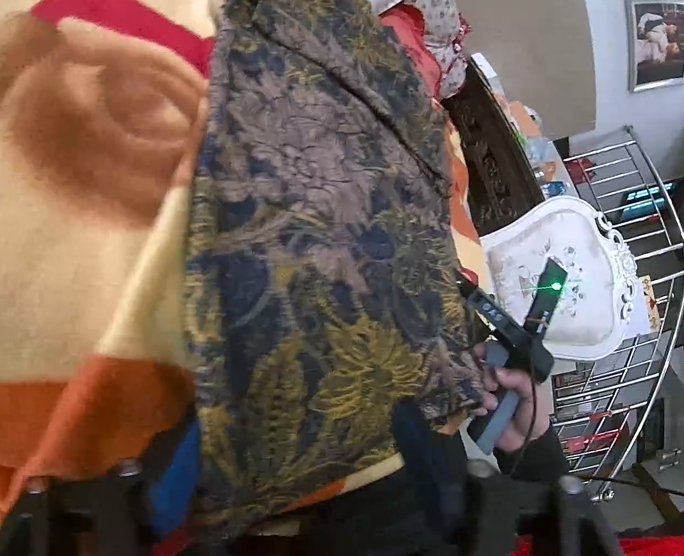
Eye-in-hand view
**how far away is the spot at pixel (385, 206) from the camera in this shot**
26.8 cm.

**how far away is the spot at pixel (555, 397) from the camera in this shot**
180.2 cm.

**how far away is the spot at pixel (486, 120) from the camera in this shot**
133.6 cm.

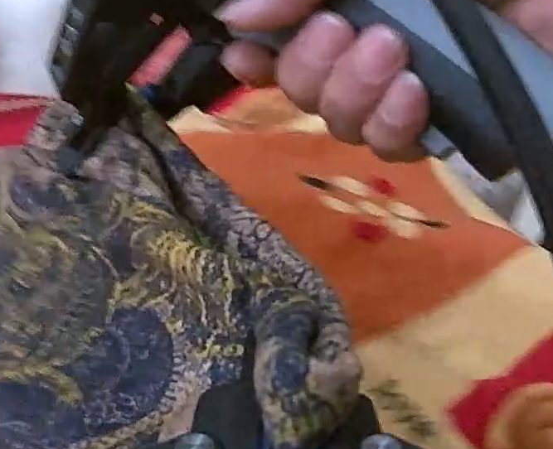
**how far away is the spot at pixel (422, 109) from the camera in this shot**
11.7 cm.

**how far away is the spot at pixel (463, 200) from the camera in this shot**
59.4 cm.

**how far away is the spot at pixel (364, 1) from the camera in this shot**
12.0 cm.

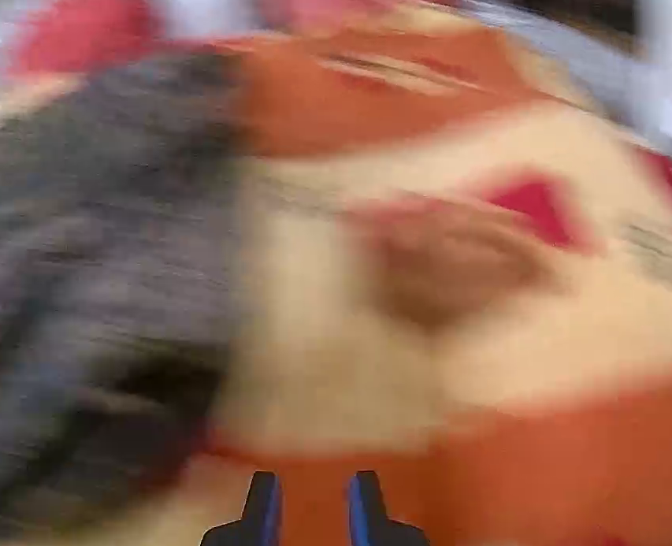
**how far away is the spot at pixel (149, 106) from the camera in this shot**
42.5 cm.

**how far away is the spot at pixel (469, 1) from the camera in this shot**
92.9 cm.

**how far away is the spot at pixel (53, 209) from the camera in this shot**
35.2 cm.

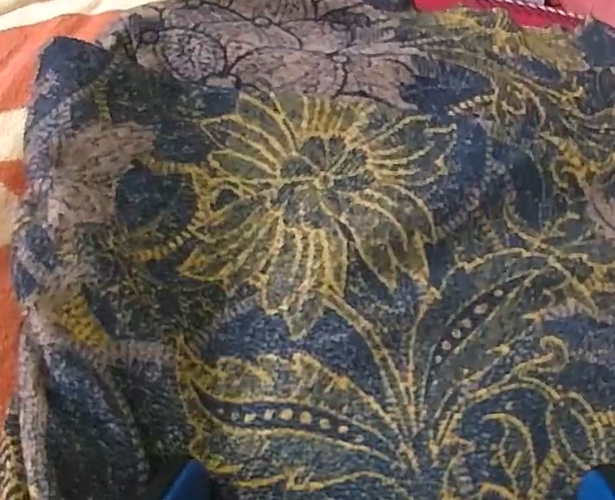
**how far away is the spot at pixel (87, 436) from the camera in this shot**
10.0 cm.

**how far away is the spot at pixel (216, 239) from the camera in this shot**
14.9 cm.

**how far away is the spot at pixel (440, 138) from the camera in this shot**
17.4 cm.

